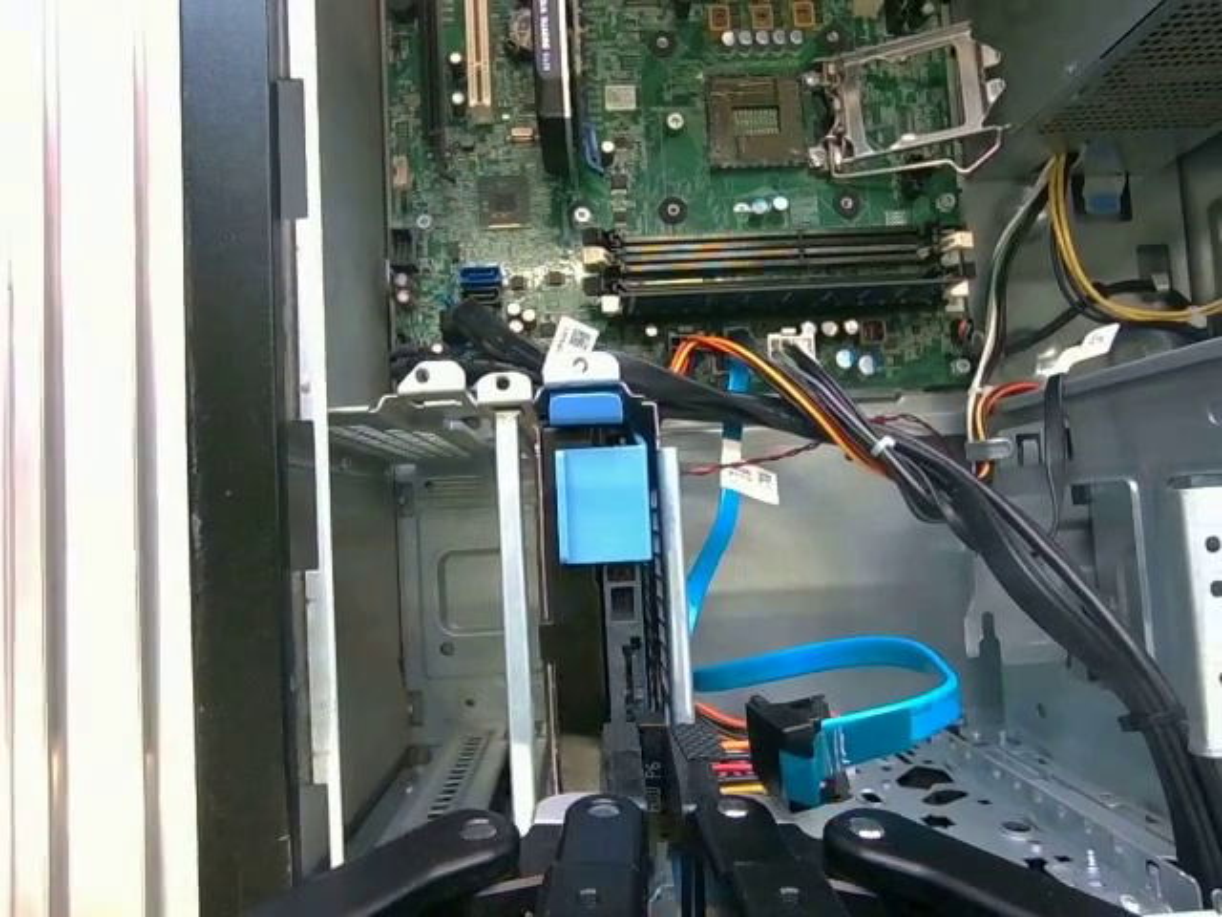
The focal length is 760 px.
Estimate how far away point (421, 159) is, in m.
0.318
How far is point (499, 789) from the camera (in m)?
0.242
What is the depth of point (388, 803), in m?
0.236
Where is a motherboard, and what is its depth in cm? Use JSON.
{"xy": [608, 163], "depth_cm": 31.8}
